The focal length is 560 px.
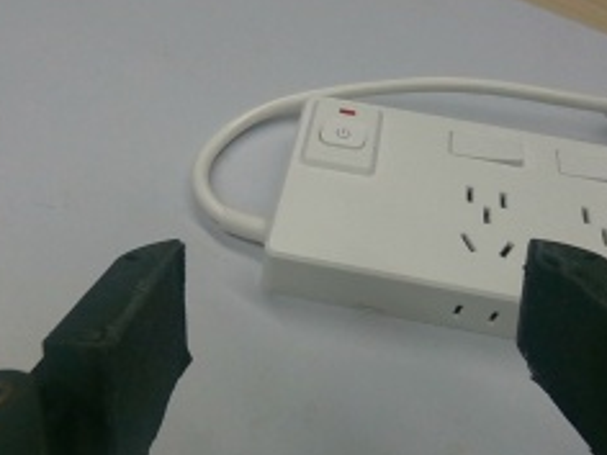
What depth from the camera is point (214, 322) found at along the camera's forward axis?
198 mm

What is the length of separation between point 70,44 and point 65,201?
0.352 ft

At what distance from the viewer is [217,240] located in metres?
0.22

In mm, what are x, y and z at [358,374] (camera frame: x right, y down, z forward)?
(19, 50, 191)

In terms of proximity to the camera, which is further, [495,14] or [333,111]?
[495,14]

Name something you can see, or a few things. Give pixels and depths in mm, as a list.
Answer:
- power strip (556, 217): 209 mm
- switch (343, 137): 223 mm

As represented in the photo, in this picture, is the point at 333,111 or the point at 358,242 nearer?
the point at 358,242

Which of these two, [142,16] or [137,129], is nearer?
[137,129]

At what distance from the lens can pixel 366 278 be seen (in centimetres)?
19.1

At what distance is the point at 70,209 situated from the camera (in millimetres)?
225

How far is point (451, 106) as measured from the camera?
280 mm

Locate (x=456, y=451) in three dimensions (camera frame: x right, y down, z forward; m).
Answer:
(0.049, 0.072, 0.177)

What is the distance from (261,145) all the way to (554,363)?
185 millimetres

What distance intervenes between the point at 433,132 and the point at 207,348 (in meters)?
0.12

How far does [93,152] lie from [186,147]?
0.04 m

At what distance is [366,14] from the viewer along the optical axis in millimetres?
327

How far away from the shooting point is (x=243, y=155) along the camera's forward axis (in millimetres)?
249

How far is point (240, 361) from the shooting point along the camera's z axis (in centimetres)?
19.0
